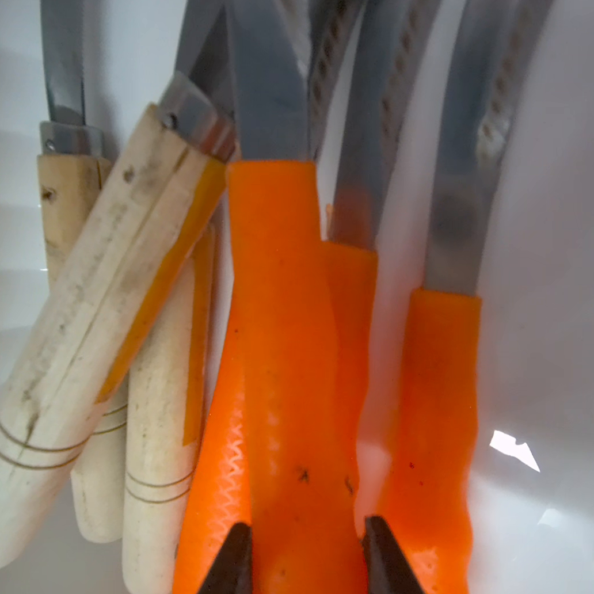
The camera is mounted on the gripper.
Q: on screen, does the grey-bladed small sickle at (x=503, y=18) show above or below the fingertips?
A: above
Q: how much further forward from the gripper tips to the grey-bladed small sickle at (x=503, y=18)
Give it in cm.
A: 3.2 cm
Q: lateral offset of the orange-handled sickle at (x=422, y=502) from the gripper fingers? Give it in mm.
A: 27 mm right
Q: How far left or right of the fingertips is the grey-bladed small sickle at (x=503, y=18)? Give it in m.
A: 0.038 m right
